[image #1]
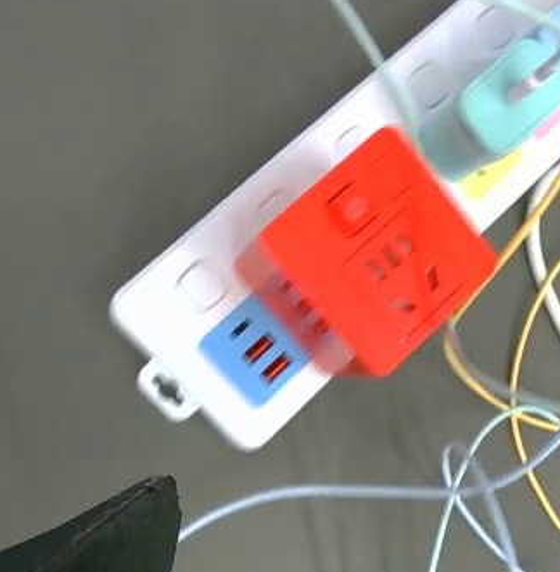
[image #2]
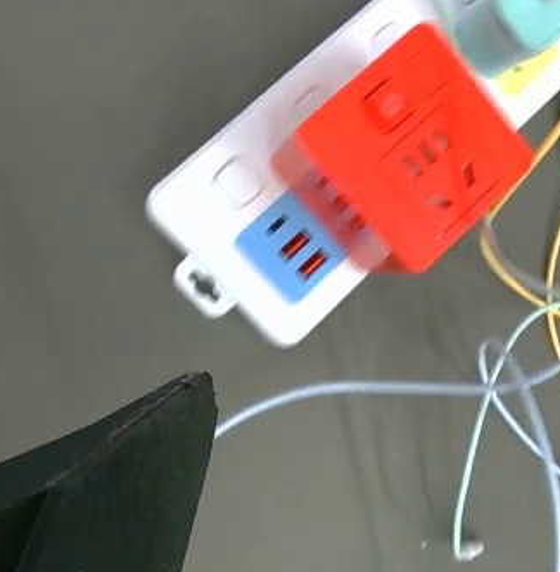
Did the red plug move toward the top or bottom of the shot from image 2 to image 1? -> bottom
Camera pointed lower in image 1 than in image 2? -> no
